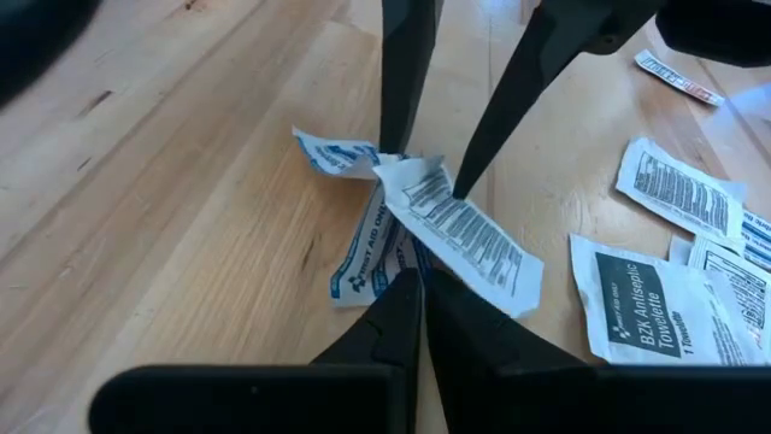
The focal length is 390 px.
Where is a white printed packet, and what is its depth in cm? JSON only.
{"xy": [646, 60], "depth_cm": 27.2}
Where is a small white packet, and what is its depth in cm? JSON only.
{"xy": [676, 191], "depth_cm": 17.9}
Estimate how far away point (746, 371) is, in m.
0.04
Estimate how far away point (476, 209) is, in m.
0.14
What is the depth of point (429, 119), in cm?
16.9
